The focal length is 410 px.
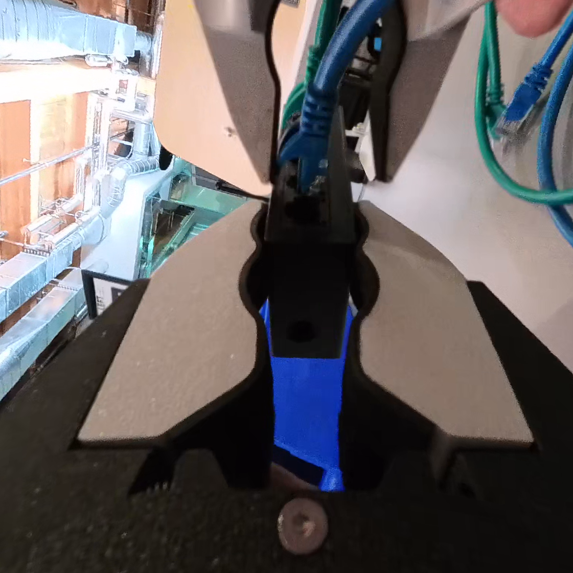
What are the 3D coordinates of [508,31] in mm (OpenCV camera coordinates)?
(148, -170, 245)

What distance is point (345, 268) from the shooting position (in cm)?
10.9

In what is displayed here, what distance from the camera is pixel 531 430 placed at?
0.064 meters

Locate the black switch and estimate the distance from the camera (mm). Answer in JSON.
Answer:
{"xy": [308, 279], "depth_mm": 112}

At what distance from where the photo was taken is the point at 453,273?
0.093 m

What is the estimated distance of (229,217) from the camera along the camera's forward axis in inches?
4.53

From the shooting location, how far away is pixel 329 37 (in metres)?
0.113

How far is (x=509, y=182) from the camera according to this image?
0.615ft

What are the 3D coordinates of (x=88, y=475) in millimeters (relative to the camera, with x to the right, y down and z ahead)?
(-27, 26, 63)

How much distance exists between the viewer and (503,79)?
0.241 metres

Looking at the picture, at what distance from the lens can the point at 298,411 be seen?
288mm
